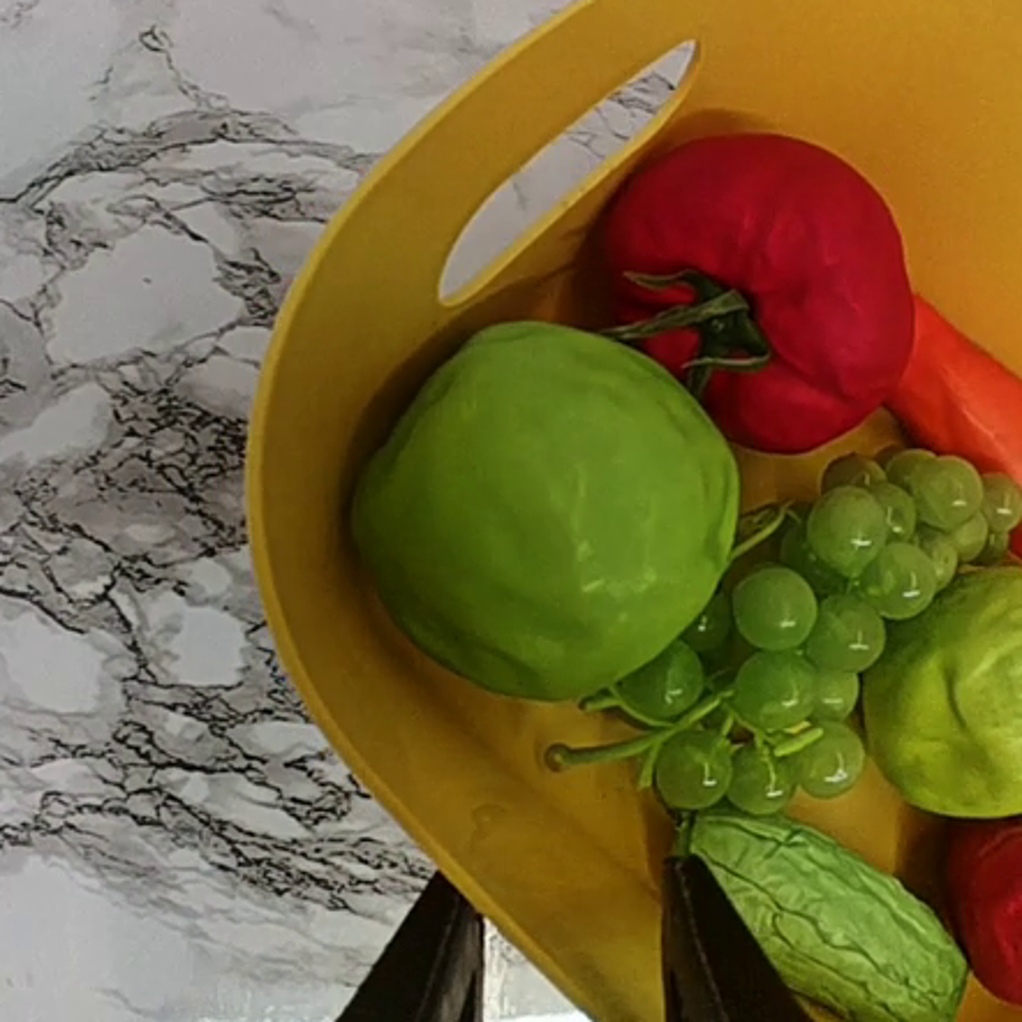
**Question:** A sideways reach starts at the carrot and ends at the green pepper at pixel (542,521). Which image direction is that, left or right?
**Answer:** left

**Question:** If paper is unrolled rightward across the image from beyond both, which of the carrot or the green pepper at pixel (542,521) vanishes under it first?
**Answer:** the green pepper

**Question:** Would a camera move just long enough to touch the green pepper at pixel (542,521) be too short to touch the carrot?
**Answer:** yes

